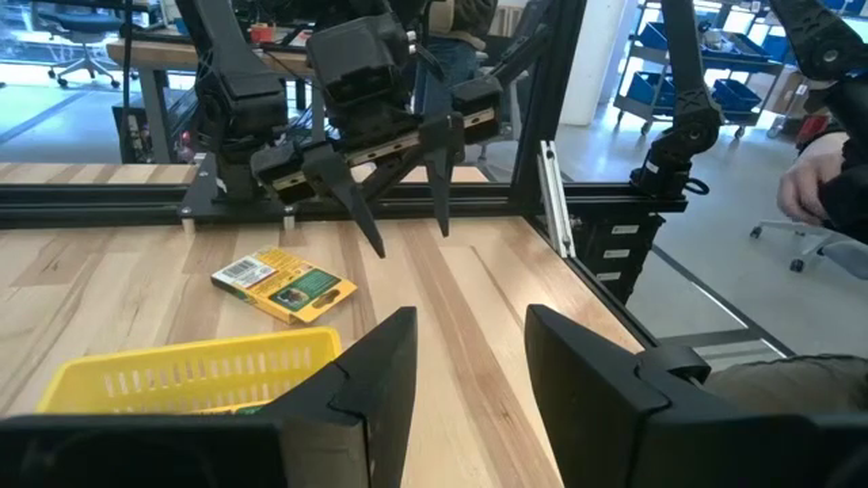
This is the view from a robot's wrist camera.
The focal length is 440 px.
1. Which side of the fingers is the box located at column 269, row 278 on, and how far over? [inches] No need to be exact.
left by 7 in
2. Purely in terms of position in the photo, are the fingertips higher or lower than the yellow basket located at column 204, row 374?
higher
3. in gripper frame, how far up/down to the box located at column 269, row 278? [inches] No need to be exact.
down by 4 in
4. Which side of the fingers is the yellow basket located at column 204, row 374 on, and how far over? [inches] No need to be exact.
left by 6 in
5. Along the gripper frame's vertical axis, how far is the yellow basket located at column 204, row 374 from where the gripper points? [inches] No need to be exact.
down by 4 in
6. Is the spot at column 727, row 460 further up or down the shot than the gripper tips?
down
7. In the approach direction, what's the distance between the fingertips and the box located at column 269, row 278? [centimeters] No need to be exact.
28 cm
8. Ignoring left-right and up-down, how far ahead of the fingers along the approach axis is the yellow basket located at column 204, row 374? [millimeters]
131 mm
